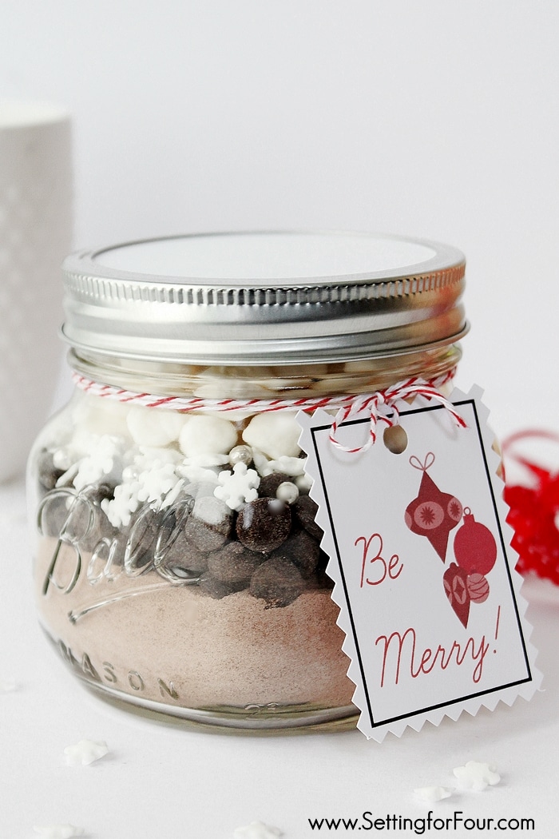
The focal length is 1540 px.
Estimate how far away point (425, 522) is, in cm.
33.7
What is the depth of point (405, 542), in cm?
33.4
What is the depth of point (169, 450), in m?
0.34
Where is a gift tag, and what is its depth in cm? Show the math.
Pixel: (421, 564)
Opposite edges: (401, 413), (453, 717)
Span in the image = sqrt((453 - 401)^2 + (717 - 413)^2) = 308 px
Physical span ≈ 6.7 cm
Depth = focal length * physical span / span in the image = 1540 * 6.7 / 308 = 33.5 cm
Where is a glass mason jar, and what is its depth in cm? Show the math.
Pixel: (220, 460)
Opposite edges: (142, 705), (290, 236)
Span in the image = sqrt((290 - 142)^2 + (705 - 236)^2) = 492 px
Physical span ≈ 10.7 cm
Depth = focal length * physical span / span in the image = 1540 * 10.7 / 492 = 33.5 cm
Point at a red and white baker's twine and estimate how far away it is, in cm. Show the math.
Pixel: (343, 403)
Opposite edges: (75, 383), (457, 413)
Span in the image = sqrt((457 - 75)^2 + (413 - 383)^2) = 383 px
Physical span ≈ 8.3 cm
Depth = focal length * physical span / span in the image = 1540 * 8.3 / 383 = 33.4 cm
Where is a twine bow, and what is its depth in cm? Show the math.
Pixel: (390, 407)
Opposite edges: (331, 432), (451, 376)
Span in the image = sqrt((451 - 331)^2 + (432 - 376)^2) = 132 px
Physical span ≈ 2.9 cm
Depth = focal length * physical span / span in the image = 1540 * 2.9 / 132 = 33.8 cm
